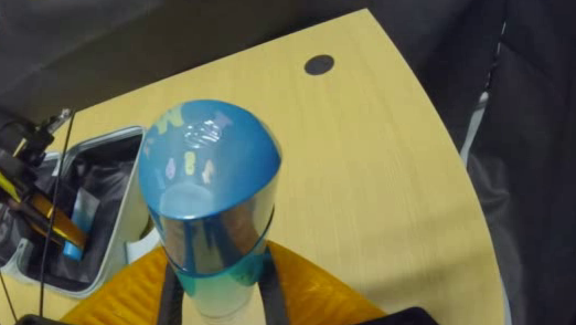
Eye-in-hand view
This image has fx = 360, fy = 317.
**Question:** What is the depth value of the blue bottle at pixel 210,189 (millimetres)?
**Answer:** The depth is 77 millimetres.

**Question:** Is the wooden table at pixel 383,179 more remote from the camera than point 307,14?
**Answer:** nope

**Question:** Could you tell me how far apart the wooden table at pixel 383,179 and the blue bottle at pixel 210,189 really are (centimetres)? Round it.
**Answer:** 42 centimetres

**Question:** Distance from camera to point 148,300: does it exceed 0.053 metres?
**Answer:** yep

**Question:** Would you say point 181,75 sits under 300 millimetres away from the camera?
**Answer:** nope

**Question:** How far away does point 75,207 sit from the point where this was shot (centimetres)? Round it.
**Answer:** It's about 51 centimetres away.

